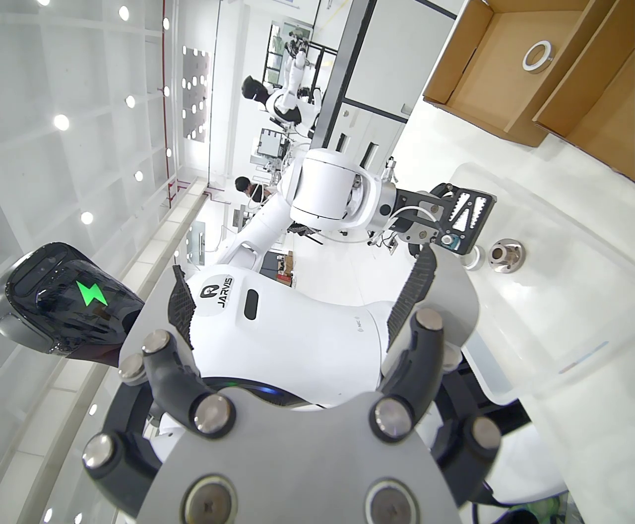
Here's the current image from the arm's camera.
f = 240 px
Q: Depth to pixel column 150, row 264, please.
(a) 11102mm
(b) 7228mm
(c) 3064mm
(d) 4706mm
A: d
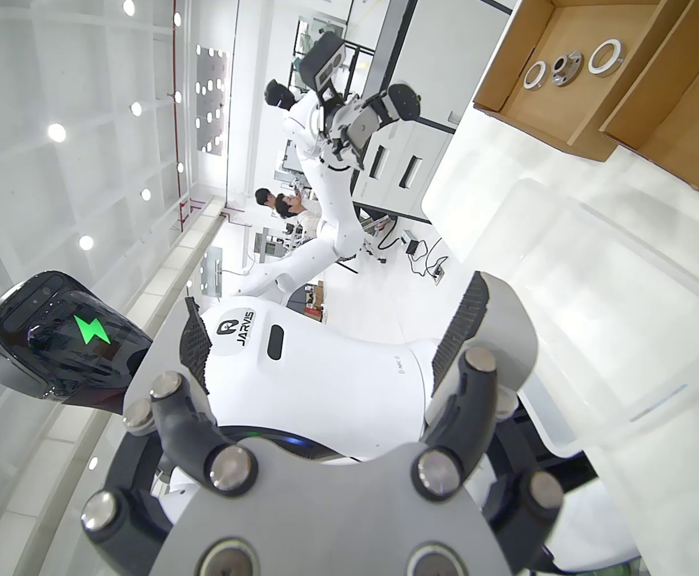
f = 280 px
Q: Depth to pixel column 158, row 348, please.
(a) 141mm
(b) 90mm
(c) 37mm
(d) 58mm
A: b
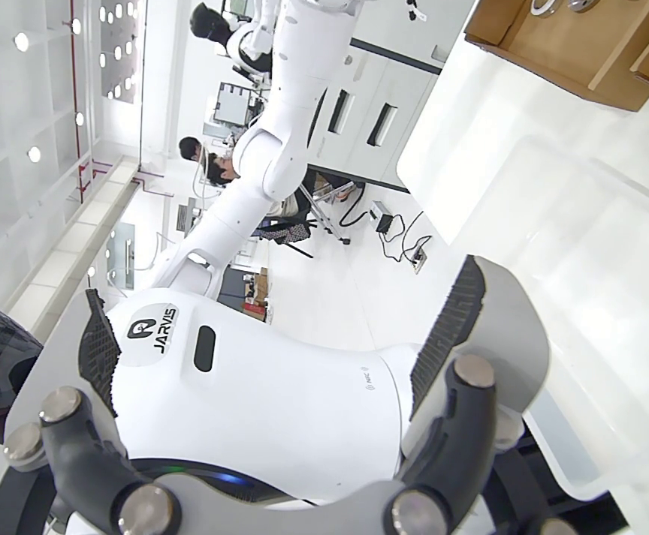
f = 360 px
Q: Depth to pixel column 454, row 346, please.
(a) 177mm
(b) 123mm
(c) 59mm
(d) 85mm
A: d
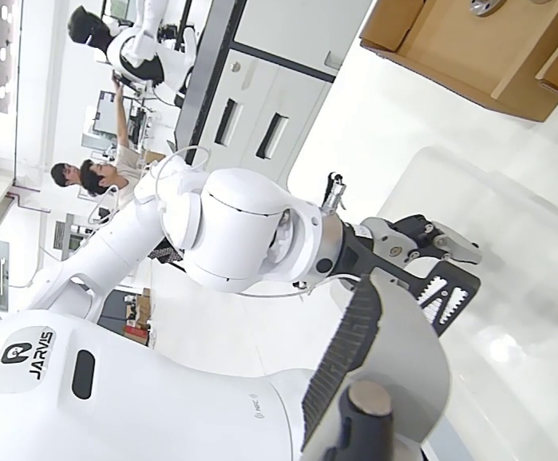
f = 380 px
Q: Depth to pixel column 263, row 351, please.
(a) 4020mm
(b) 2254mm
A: b
